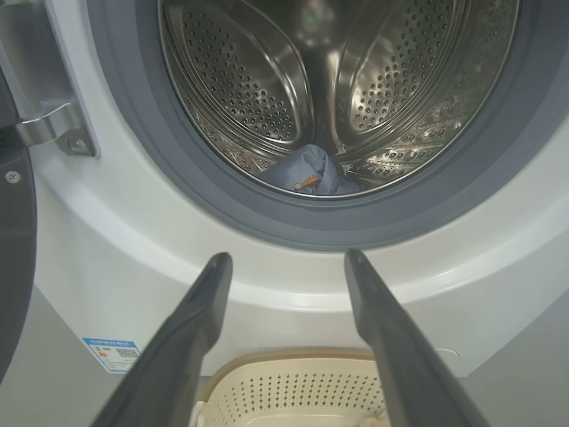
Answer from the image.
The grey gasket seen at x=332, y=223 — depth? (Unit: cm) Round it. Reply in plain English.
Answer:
From the lens, the grey gasket seen at x=332, y=223 is about 29 centimetres away.
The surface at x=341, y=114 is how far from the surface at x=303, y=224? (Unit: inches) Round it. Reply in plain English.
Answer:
The distance from the surface at x=303, y=224 to the surface at x=341, y=114 is 12 inches.
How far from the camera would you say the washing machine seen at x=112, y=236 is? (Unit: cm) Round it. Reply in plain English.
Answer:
The camera sees the washing machine seen at x=112, y=236 at a depth of 25 centimetres.
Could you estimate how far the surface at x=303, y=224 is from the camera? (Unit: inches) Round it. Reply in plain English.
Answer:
The range from the camera to the surface at x=303, y=224 is 11 inches.
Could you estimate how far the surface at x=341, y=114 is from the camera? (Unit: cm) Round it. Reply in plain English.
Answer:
The surface at x=341, y=114 appears at a camera distance of 52 centimetres.
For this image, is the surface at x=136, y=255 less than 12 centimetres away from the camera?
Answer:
no
